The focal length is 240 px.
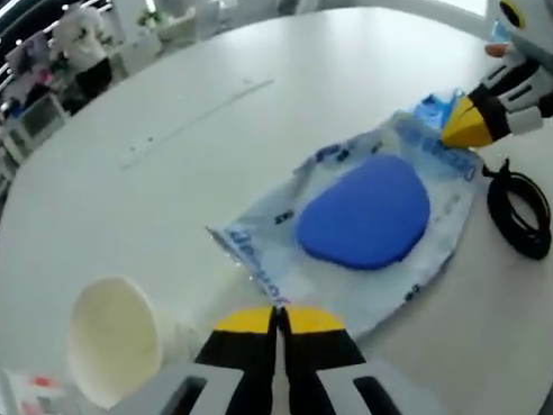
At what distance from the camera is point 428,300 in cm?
14.3

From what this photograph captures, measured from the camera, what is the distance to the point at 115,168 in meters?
0.30

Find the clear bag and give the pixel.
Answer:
[268, 268]

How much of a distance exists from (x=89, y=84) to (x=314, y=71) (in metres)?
2.33

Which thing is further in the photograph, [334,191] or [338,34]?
[338,34]

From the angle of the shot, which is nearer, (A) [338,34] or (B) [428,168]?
(B) [428,168]

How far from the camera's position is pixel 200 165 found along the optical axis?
26.4cm

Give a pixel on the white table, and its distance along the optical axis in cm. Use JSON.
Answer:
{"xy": [189, 133], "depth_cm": 31.3}

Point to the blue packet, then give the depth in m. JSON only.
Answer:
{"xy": [427, 110], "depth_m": 0.263}

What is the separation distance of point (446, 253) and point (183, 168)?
278 mm

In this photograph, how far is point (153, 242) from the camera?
208mm

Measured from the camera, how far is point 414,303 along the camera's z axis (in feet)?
0.47

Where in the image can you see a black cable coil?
(518, 211)

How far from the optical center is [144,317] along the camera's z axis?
0.09m

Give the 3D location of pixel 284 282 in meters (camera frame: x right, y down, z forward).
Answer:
(0.005, 0.046, 0.142)

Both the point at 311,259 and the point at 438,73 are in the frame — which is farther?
the point at 438,73

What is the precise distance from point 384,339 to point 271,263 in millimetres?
96

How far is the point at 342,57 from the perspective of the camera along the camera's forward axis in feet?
1.41

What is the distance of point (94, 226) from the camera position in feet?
0.76

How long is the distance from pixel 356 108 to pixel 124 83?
765 millimetres

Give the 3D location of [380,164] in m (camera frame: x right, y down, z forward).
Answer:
(0.089, -0.036, 0.188)

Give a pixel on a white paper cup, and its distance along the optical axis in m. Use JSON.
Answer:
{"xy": [112, 337], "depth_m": 0.087}
